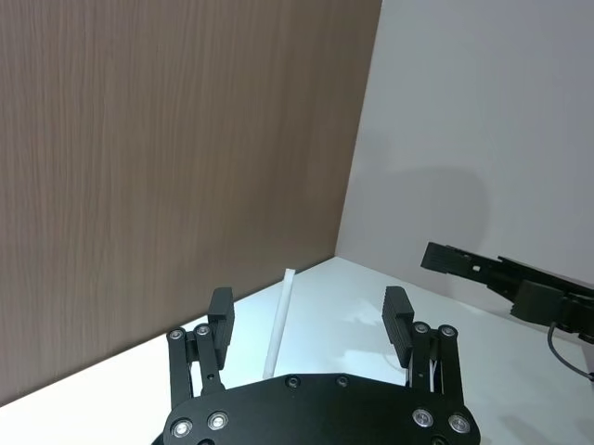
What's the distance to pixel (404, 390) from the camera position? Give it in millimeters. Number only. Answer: 133
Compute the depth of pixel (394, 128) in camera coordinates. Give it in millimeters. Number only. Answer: 750
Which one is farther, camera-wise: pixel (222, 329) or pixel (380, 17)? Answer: pixel (380, 17)
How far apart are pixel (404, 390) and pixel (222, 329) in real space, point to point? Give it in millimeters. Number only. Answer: 81
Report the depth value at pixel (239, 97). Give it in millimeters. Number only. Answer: 481
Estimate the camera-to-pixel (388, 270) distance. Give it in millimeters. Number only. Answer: 823
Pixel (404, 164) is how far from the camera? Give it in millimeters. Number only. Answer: 756
